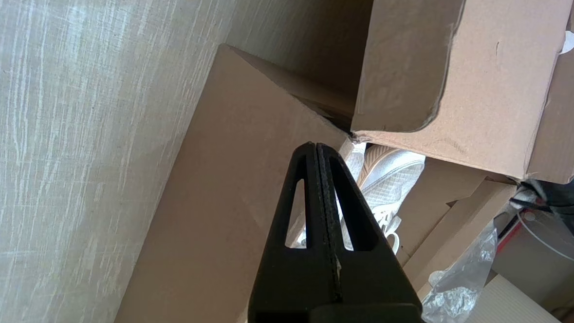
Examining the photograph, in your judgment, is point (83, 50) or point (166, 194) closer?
point (83, 50)

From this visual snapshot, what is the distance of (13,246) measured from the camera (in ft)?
0.734

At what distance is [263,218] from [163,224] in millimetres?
125

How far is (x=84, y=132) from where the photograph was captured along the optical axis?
210mm

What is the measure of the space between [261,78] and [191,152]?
0.280 feet

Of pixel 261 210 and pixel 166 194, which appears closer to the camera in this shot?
pixel 261 210

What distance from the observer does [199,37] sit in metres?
0.219

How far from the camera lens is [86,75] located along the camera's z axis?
19.3 centimetres

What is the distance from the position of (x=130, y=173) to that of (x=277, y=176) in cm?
13.6

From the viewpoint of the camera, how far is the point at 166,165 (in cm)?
25.4

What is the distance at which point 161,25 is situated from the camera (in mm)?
201

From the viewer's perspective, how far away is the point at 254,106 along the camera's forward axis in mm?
190

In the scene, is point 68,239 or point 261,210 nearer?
point 261,210

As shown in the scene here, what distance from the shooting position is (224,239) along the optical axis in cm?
19.3

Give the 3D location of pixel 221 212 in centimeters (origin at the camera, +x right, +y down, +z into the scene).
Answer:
(-4.1, 3.2, 19.9)

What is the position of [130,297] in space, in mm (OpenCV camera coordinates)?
(-146, 126, 289)

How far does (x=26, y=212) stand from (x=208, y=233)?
0.130m
